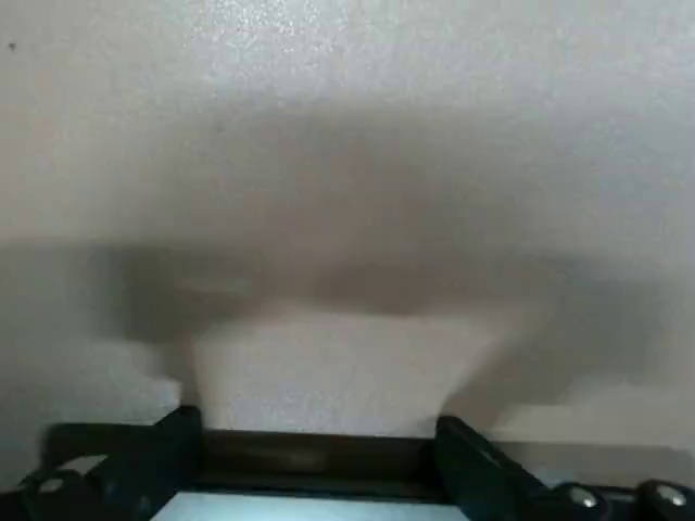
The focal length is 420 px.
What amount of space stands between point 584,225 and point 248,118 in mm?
92

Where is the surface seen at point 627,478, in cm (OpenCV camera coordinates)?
(8.5, 6.5, 12.7)

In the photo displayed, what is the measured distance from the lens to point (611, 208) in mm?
108

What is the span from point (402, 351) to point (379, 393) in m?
0.016

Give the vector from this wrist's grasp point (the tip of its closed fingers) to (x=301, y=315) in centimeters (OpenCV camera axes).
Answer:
(-0.6, -3.7, -3.4)

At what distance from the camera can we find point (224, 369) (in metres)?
0.129

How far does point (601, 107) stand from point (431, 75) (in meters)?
0.042

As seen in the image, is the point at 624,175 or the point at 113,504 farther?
the point at 624,175

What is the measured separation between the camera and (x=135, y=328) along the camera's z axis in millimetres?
127

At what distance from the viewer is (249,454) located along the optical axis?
0.134 m

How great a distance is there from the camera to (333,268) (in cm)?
11.8

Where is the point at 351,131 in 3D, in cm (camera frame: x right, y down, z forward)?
(0.0, -3.5, 10.8)

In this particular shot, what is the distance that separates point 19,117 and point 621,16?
15.6 cm

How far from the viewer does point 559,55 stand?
0.101 m

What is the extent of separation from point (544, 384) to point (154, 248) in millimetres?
119

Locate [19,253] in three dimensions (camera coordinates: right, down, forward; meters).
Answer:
(-0.098, -0.004, 0.124)

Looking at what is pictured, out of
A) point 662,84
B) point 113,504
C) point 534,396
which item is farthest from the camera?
point 534,396

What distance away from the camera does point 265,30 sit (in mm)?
105

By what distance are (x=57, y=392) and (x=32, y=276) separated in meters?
0.039

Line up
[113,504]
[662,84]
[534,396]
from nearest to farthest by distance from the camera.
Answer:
1. [113,504]
2. [662,84]
3. [534,396]

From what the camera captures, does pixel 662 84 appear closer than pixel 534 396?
Yes

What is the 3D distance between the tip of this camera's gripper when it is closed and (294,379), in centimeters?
3.4

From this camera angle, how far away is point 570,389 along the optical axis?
0.121 meters

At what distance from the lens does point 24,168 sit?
0.117 meters

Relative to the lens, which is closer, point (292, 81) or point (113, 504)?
point (113, 504)

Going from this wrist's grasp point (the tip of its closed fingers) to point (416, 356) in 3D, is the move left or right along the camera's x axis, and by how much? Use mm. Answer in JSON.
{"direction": "right", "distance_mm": 28}

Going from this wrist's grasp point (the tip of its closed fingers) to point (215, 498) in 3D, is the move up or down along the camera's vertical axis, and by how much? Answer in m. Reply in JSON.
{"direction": "down", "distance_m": 0.020}
